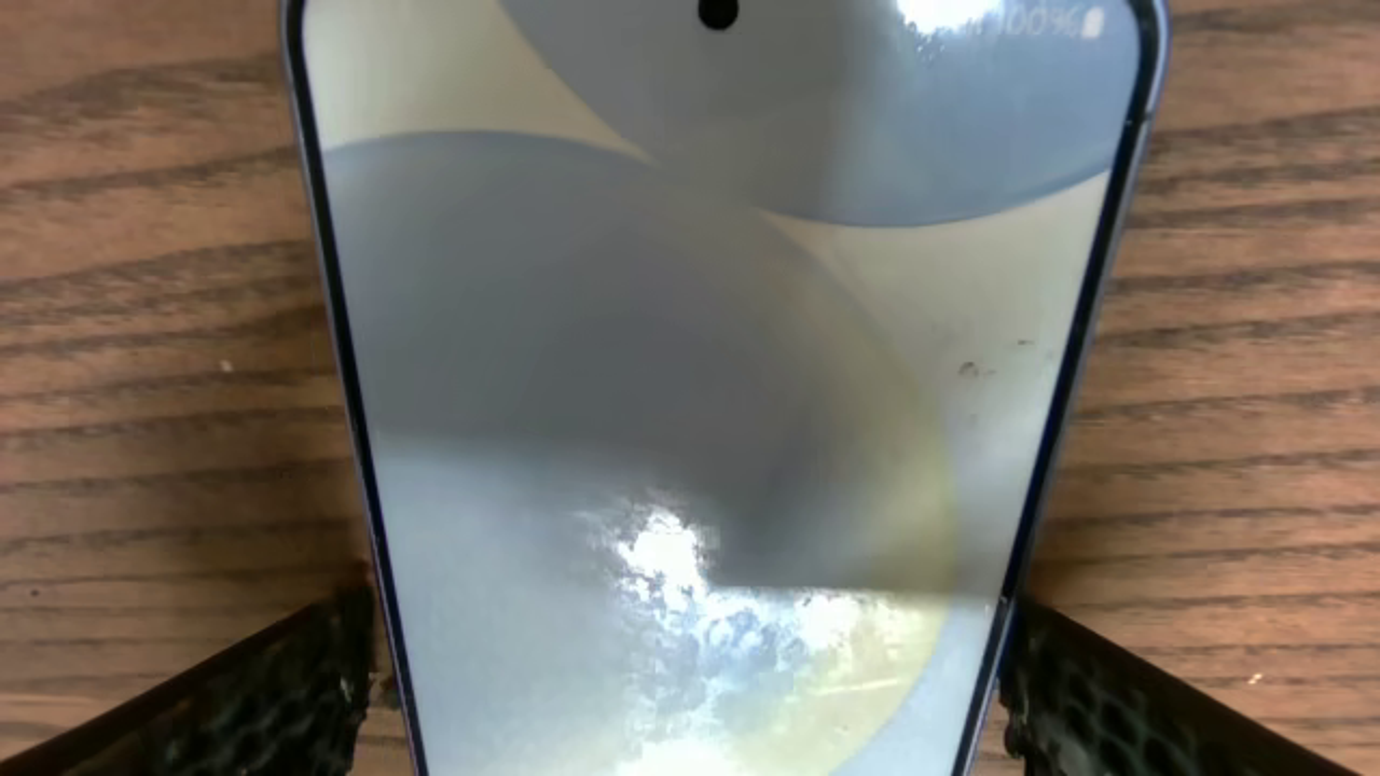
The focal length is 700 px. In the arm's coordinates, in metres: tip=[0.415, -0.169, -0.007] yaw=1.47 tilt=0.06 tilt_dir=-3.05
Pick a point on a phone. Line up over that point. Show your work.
Phone: at (721, 225)
Spot straight below the gripper: (685, 636)
Offset right in the picture ≈ 0.003 m
Offset up in the picture ≈ 0.057 m
Picture right, in the arm's axes = (cos(yaw), sin(yaw)) = (cos(1.47), sin(1.47)) = (0.101, 0.995)
Picture up, in the arm's axes = (-sin(yaw), cos(yaw)) = (-0.995, 0.101)
Move = offset right × picture right + offset up × picture up = 0.003 × (0.101, 0.995) + 0.057 × (-0.995, 0.101) = (-0.056, 0.009) m
Goal = tip + move = (0.415, -0.169) + (-0.056, 0.009) = (0.359, -0.160) m
Distance to move = √((-0.056)² + 0.009²) = 0.057 m
Lined up before moving (within 0.02 m)? 0.057 ≥ 0.02, so no
